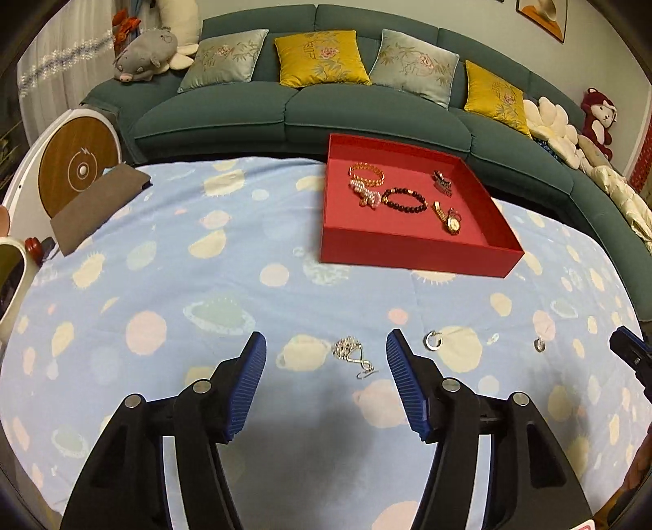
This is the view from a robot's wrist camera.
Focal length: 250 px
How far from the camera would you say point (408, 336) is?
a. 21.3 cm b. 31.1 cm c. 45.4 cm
a.
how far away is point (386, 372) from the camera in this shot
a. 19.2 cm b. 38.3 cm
a.
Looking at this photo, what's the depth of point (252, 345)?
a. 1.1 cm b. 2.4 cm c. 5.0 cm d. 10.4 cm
d.
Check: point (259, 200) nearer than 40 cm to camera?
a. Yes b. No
a.
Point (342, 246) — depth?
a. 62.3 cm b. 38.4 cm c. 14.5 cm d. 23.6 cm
d.
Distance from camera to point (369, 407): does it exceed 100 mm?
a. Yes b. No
a.
